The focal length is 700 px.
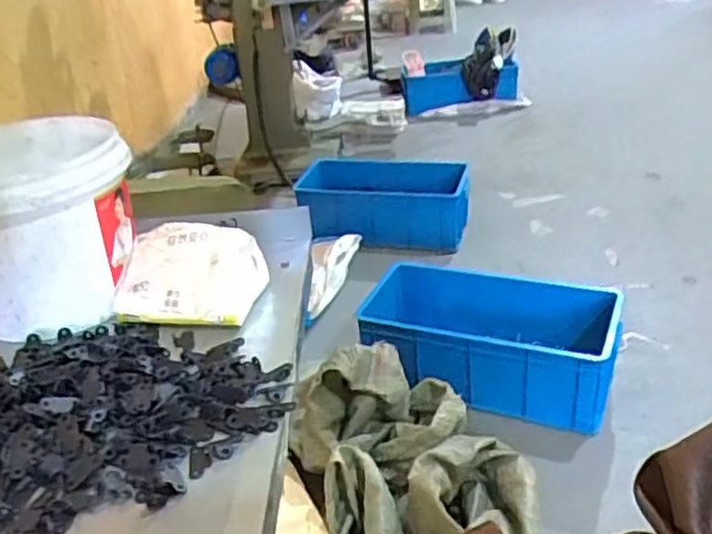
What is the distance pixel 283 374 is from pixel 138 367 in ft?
0.388

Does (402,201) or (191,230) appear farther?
(402,201)

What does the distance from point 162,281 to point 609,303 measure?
4.682 ft

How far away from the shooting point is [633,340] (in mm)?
1928

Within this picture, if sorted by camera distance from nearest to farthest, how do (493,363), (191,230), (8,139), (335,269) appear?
(191,230) < (8,139) < (493,363) < (335,269)

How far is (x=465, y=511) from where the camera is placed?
140.9 centimetres

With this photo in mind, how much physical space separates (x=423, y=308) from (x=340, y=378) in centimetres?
39.9

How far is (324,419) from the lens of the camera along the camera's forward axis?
1.440 metres

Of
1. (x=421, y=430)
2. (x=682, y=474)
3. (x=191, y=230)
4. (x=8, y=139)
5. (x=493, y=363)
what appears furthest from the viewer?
(x=493, y=363)

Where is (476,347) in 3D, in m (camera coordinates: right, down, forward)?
(0.275, 0.184, 1.627)

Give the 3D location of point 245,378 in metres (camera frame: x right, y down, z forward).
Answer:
(-0.086, 0.086, 0.540)

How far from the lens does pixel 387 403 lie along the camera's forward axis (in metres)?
1.488

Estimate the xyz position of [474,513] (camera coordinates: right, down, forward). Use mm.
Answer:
(232, 486, 1397)

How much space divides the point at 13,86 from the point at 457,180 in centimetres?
151.9

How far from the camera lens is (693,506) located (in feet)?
1.083

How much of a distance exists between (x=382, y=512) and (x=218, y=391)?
82.4 cm

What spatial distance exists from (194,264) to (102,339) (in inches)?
3.99

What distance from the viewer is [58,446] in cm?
47.9

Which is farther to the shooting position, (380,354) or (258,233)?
(380,354)

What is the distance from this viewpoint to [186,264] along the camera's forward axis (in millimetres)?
605

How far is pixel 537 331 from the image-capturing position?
1.822m

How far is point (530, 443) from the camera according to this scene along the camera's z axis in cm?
161.5

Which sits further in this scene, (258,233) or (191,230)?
(258,233)
